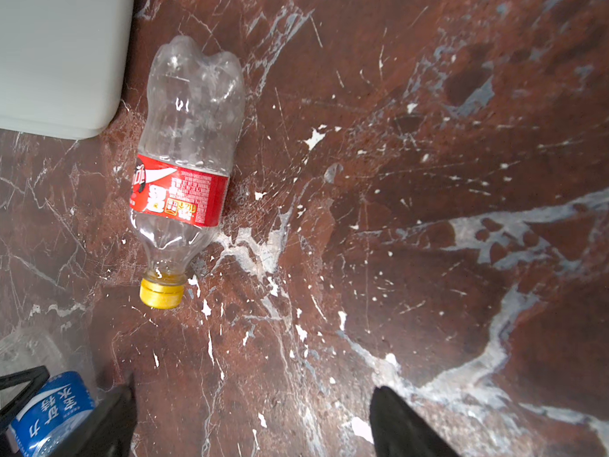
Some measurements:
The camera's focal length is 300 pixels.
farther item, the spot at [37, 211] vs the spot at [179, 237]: The spot at [37, 211].
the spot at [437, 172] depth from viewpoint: 15.6 centimetres.
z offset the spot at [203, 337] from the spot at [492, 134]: 7.7 centimetres.
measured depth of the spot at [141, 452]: 26.1 centimetres.
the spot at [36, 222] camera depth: 38.3 centimetres.
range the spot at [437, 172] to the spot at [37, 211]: 51.2 centimetres.
